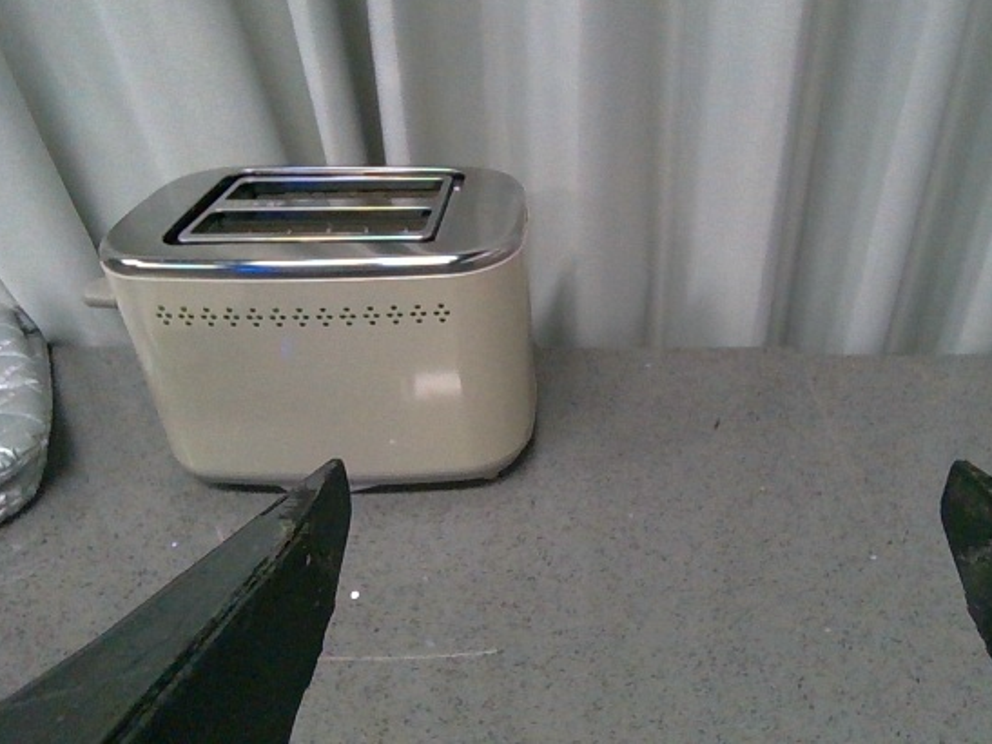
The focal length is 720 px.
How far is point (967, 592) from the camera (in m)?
0.09
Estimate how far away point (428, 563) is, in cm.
44.5
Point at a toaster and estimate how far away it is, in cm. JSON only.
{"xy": [320, 313], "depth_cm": 41.0}
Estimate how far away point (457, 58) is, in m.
0.58
